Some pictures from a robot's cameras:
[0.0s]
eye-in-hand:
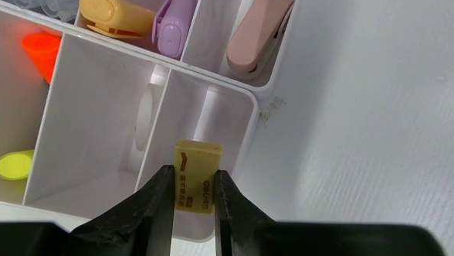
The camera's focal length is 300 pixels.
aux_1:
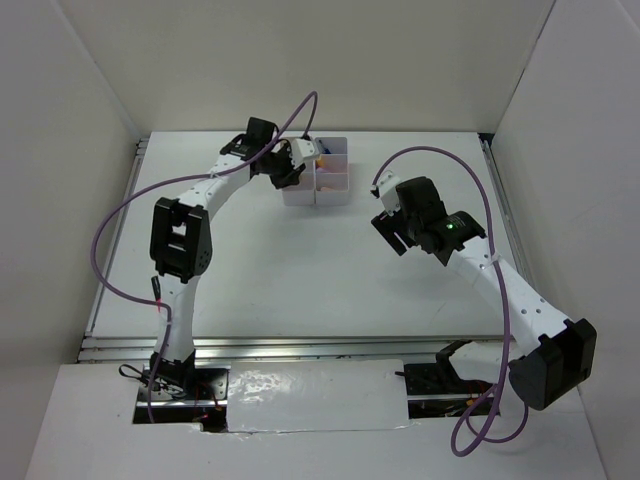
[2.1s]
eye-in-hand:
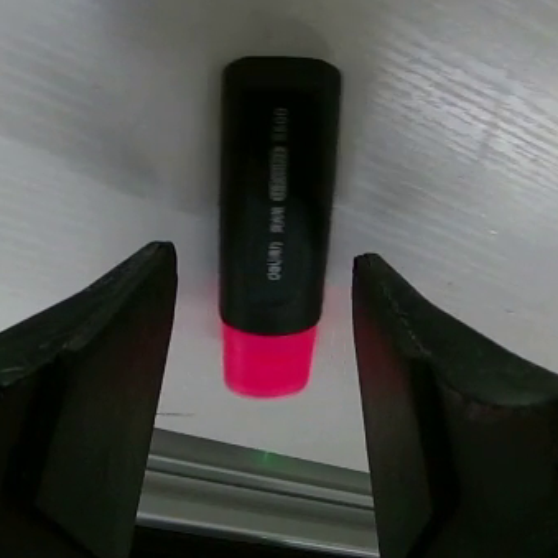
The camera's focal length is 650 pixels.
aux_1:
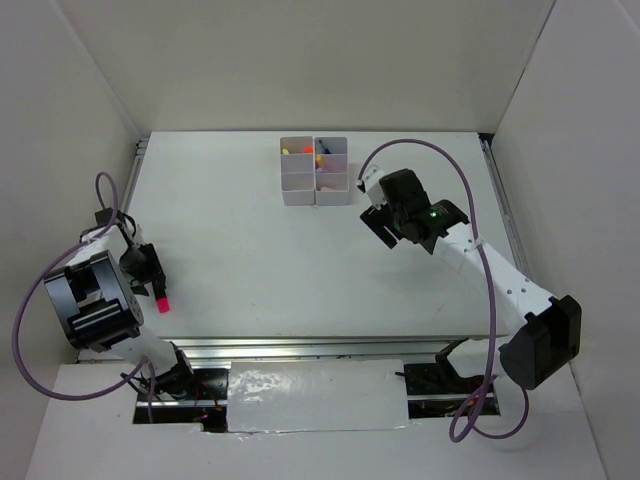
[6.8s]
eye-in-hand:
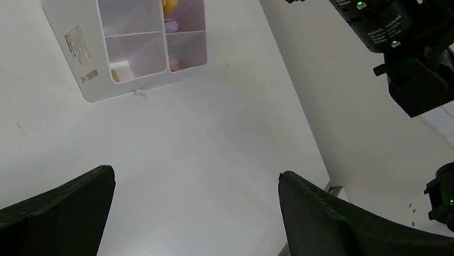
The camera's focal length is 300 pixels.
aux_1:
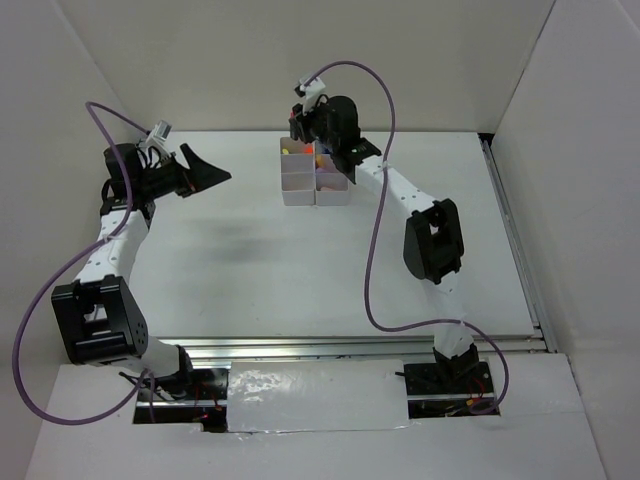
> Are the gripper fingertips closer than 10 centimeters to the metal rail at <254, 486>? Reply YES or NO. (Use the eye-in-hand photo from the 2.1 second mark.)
NO
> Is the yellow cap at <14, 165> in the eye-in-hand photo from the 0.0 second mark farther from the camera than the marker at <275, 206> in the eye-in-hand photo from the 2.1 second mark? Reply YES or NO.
YES
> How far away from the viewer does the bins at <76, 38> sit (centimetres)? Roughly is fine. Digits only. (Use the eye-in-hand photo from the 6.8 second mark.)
36
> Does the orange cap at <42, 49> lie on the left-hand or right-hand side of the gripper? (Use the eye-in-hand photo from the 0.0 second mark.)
left
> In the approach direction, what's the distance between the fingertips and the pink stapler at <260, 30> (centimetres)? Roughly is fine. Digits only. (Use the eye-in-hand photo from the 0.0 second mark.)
10
